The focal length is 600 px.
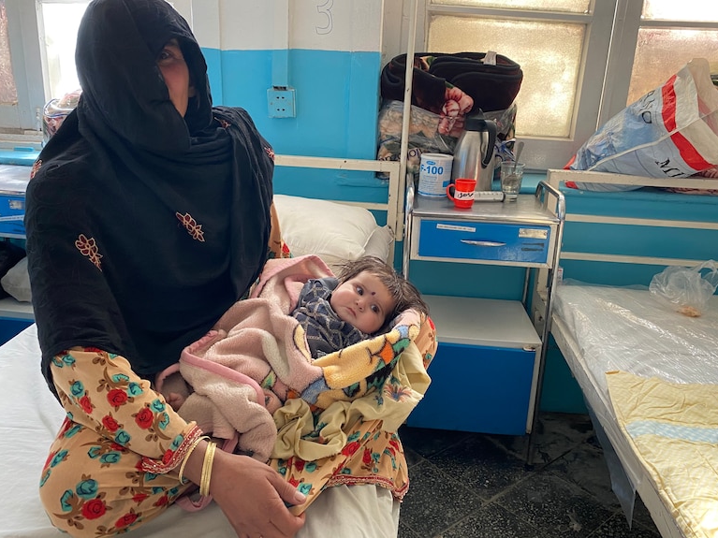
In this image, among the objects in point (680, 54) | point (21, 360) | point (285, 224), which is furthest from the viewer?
point (680, 54)

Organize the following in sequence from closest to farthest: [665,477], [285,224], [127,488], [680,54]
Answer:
[127,488]
[665,477]
[285,224]
[680,54]

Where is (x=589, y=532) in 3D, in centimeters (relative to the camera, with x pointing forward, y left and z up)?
(187, -72, -82)

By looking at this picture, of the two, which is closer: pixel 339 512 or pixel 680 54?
pixel 339 512

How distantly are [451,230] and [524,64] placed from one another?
1.02m

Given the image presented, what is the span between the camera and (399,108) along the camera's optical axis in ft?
7.73

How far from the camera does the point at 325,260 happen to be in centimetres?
195

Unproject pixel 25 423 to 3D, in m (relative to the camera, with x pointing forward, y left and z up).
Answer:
(1.34, 0.73, -0.34)

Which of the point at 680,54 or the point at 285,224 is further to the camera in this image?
the point at 680,54

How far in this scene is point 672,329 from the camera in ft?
6.40

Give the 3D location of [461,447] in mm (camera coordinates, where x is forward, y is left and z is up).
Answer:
(2288, -393, -681)

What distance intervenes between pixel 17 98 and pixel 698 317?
9.94 ft

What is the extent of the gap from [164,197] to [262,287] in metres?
0.35

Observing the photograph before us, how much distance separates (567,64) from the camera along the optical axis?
256 centimetres

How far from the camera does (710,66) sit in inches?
95.1

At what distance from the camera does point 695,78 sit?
6.69ft

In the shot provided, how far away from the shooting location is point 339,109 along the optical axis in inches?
93.7

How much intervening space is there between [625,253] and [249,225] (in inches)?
66.2

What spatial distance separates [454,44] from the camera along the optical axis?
2565mm

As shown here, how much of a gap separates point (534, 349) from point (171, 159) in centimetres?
143

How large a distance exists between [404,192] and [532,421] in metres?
1.00

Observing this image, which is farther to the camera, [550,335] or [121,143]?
[550,335]

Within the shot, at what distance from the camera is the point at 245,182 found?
55.5 inches
